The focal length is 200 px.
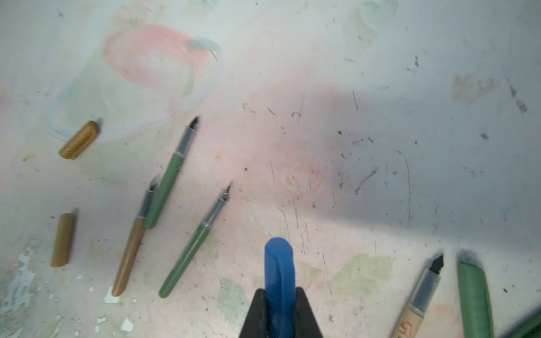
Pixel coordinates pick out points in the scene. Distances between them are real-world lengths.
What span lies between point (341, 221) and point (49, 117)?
0.40m

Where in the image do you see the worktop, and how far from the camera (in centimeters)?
[392, 148], 17.3 centimeters

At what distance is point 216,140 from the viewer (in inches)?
8.65

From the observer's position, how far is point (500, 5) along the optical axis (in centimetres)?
17.2

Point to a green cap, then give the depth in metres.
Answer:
(473,307), 0.132 metres

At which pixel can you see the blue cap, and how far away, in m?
[278, 268], 0.081 m

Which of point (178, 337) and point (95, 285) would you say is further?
point (95, 285)

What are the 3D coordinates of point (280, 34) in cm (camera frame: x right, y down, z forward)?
(1.1, -13.1, 22.3)

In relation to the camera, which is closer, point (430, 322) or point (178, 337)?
point (430, 322)

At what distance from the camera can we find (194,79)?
9.52 inches

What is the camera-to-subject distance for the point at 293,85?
0.21 m

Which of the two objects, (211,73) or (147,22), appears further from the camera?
(147,22)

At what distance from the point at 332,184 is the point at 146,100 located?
23.4 cm

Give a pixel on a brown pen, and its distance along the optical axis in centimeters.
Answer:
[132, 252], 21.6 centimeters

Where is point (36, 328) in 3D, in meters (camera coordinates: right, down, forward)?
(-0.279, 0.177, 0.242)

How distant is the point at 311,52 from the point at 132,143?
224 millimetres

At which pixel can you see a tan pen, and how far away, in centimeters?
(417, 303), 14.3 centimeters

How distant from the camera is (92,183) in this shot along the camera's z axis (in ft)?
0.84

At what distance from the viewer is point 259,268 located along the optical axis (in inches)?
7.26

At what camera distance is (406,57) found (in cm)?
18.4

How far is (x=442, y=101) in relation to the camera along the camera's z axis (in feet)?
0.56

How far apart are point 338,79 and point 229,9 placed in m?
0.15
